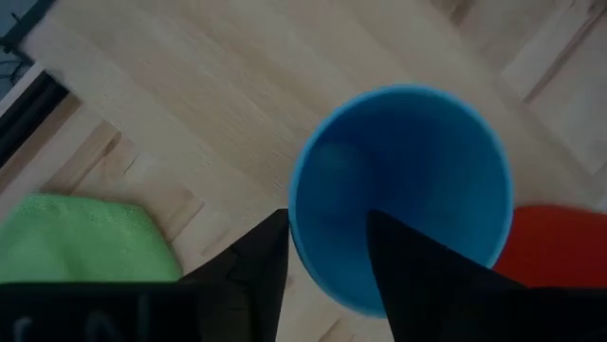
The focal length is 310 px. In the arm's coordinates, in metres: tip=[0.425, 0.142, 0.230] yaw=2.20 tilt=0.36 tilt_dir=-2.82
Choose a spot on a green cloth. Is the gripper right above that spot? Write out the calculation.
Green cloth: pixel (74, 238)
Going straight down, the gripper lands at: (306, 202)
Offset right in the image ≈ -0.227 m
Offset up in the image ≈ -0.047 m
Image right, in the arm's axes = (cos(yaw), sin(yaw)) = (cos(2.20), sin(2.20)) = (-0.589, 0.808)
Image up, in the arm's axes = (-sin(yaw), cos(yaw)) = (-0.808, -0.589)
Move = offset right × image right + offset up × image up = -0.227 × (-0.589, 0.808) + (-0.047) × (-0.808, -0.589) = (0.172, -0.156) m
Goal = tip + move = (0.425, 0.142) + (0.172, -0.156) = (0.597, -0.014) m
Distance to move = √(0.172² + (-0.156)²) = 0.232 m
Lined up (within 0.02 m)? 0.232 ≥ 0.02, so no
